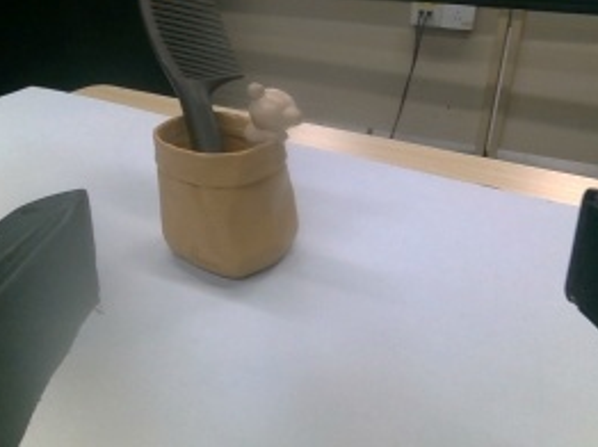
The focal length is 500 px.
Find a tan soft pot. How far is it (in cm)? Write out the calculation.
Location: (229, 213)
Endpoints: (160, 202), (291, 188)
Size in pixels = sqrt((291 - 160)^2 + (202 - 188)^2) = 132 px
True size: about 7.7 cm
Depth = focal length * true size / size in pixels = 500 * 7.7 / 132 = 29.2 cm
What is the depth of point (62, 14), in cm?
141.3
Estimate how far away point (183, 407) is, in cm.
21.2
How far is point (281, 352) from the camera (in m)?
0.238
